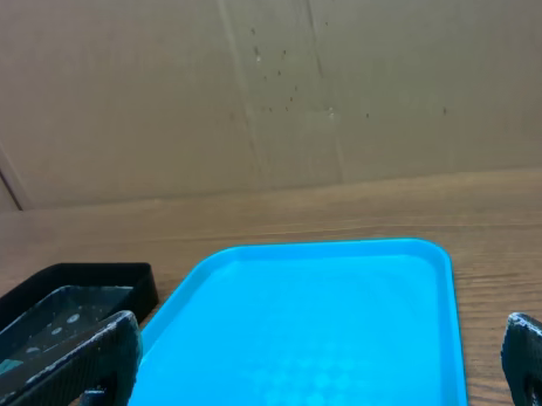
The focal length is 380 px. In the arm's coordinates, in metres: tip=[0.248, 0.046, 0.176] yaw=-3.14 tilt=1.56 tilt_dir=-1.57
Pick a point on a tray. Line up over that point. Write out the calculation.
Tray: at (314, 324)
Going straight down, the gripper lands: below the picture
Error right in the picture ≈ -0.044 m
Error up in the picture ≈ 0.196 m
Picture right, in the arm's axes = (cos(yaw), sin(yaw)) = (cos(-3.14), sin(-3.14)) = (-1.000, -0.002)
Picture up, in the arm's axes = (-sin(yaw), cos(yaw)) = (0.002, -1.000)
Move = error right * picture right + error up * picture up = -0.044 * (-1.000, -0.002) + 0.196 * (0.002, -1.000) = (0.044, -0.196) m
Target = tip + move = (0.248, 0.046) + (0.044, -0.196) = (0.292, -0.150) m
Length of the move = sqrt(0.044^2 + (-0.196)^2) = 0.201 m
Lined up to begin with (within 0.02 m)? 0.201 >= 0.02, so no
